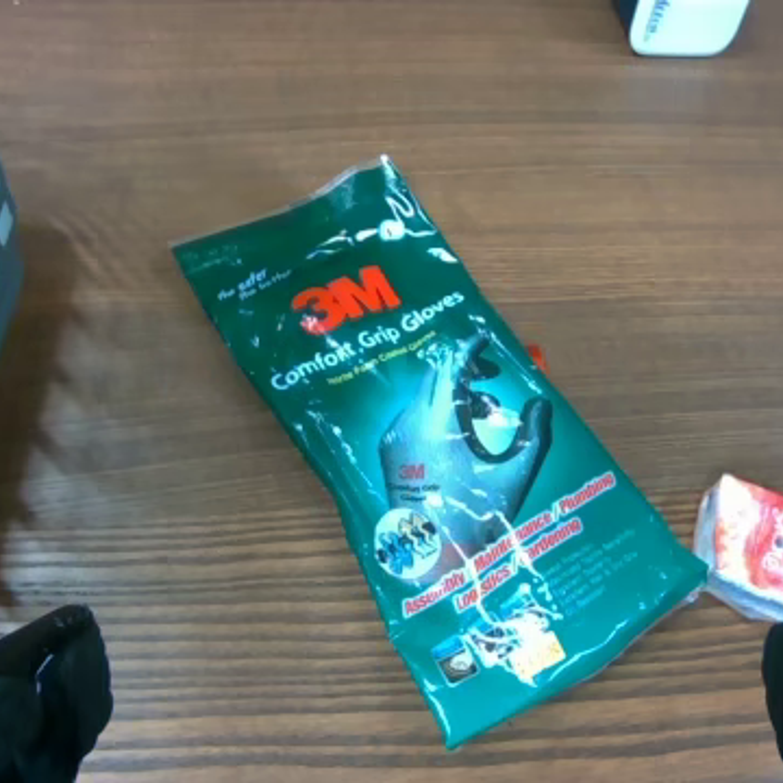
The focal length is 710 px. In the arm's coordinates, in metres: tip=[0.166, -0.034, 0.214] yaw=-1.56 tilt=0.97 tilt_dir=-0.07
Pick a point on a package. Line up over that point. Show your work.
Package: at (525, 564)
Going straight down, the gripper lands at: (378, 741)
Offset right in the image ≈ 0.060 m
Offset up in the image ≈ 0.070 m
Image right, in the arm's axes = (cos(yaw), sin(yaw)) = (cos(-1.56), sin(-1.56)) = (0.011, -1.000)
Image up, in the arm's axes = (-sin(yaw), cos(yaw)) = (1.000, 0.011)
Move = offset right · image right + offset up · image up = 0.060 · (0.011, -1.000) + 0.070 · (1.000, 0.011) = (0.071, -0.059) m
New position = tip + move = (0.166, -0.034) + (0.071, -0.059) = (0.237, -0.093) m
Distance to move = √(0.071² + (-0.059)²) = 0.092 m
Lined up already (within 0.02 m)? 0.092 ≥ 0.02, so no
